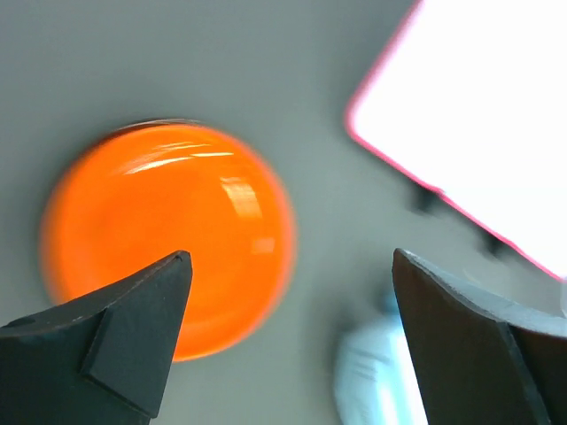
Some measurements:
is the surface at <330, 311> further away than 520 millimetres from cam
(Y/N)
N
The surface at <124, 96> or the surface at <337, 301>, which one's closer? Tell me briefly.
The surface at <124, 96>.
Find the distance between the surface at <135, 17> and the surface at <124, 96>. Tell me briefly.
My estimate is 62 millimetres.
